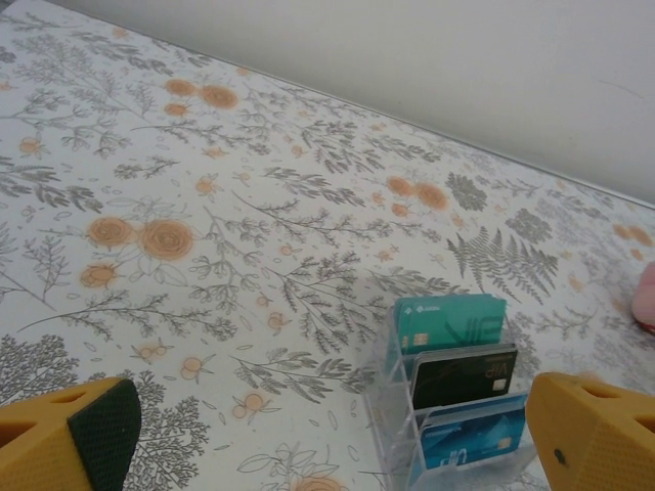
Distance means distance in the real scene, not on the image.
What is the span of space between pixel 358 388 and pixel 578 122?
1.794 ft

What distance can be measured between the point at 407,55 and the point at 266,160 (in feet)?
0.876

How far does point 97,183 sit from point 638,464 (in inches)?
14.27

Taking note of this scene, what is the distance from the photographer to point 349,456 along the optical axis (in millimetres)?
268

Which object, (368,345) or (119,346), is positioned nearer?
(119,346)

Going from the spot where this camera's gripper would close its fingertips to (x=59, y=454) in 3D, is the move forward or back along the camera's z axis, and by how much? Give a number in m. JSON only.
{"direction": "back", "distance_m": 0.025}

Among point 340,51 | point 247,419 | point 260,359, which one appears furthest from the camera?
point 340,51

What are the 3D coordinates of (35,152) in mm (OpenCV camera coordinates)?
(-234, -75, 323)

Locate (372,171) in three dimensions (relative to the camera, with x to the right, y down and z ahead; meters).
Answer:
(0.055, -0.084, 0.456)

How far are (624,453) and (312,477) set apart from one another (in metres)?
0.227

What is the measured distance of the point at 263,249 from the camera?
0.344 metres

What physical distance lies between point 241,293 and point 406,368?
0.136m

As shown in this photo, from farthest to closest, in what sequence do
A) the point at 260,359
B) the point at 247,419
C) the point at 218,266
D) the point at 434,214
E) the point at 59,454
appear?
the point at 434,214 → the point at 218,266 → the point at 260,359 → the point at 247,419 → the point at 59,454

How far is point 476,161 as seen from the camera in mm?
547

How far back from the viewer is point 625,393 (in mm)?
78

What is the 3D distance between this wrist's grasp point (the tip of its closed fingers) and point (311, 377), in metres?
0.207

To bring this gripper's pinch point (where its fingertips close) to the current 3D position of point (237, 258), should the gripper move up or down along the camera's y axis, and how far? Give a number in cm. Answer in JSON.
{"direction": "up", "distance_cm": 2.5}

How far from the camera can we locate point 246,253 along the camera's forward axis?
0.335 m

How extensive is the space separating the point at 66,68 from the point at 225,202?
0.216 metres

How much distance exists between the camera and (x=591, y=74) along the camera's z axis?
1.765 feet

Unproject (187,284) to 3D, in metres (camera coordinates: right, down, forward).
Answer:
(-0.101, 0.029, 0.301)

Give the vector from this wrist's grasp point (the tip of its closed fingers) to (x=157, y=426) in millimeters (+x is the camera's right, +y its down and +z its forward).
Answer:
(-102, 74, 148)

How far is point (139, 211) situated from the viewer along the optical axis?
32.5cm

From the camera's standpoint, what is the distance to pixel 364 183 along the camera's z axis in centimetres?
43.8

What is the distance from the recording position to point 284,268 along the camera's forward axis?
339mm
